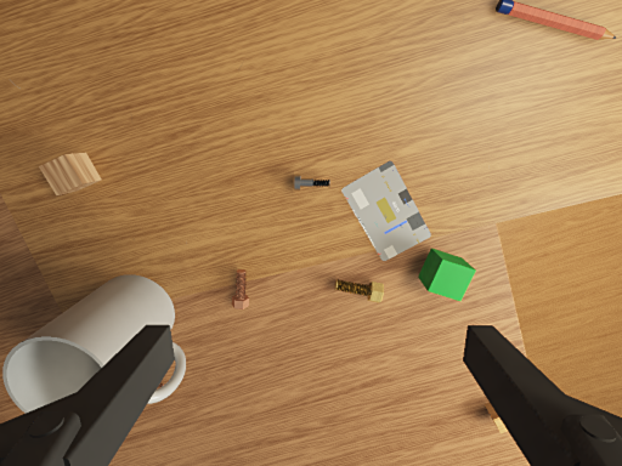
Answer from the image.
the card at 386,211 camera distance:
13.0 inches.
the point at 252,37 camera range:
11.5 inches.
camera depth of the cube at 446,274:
12.3 inches.
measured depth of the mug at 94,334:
10.4 inches.
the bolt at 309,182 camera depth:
12.3 inches.
